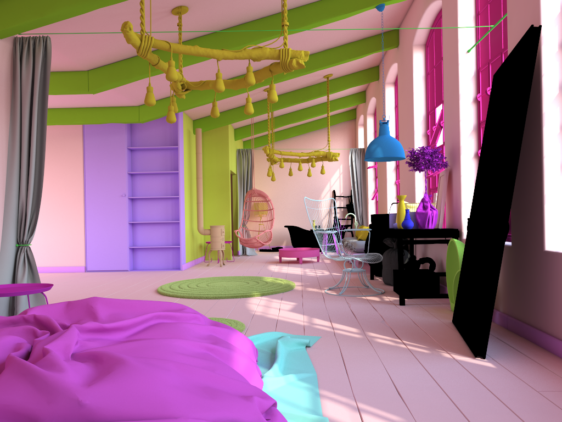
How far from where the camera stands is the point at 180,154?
9200 mm

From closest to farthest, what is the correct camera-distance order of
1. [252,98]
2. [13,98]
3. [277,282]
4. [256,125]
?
[13,98], [277,282], [252,98], [256,125]

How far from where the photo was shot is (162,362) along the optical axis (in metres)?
2.08

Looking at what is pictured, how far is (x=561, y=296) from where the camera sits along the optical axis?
129 inches

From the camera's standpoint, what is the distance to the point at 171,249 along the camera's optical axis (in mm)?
9401

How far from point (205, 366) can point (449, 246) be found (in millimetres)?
3436

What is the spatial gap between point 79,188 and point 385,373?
7.81 metres

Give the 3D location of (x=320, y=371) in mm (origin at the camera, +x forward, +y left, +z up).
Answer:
(3056, -246, -973)

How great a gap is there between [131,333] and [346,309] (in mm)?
2965

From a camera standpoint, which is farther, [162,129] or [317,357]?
[162,129]

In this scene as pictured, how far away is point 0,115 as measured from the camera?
4.49 m

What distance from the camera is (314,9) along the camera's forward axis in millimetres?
6252

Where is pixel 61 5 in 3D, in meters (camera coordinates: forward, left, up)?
(4.32, 1.94, 1.87)

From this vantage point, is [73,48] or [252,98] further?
[252,98]

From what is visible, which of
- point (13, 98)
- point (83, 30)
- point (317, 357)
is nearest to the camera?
point (317, 357)

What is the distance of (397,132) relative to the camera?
9.55 metres

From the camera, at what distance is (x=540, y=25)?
3493 millimetres

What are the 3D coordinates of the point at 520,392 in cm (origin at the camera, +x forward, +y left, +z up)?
(265, -130, -95)

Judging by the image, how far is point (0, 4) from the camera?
433 cm

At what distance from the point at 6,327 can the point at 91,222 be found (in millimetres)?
6882

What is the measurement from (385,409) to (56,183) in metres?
8.47

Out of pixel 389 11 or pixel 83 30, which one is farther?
pixel 389 11

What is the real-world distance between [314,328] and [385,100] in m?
6.55
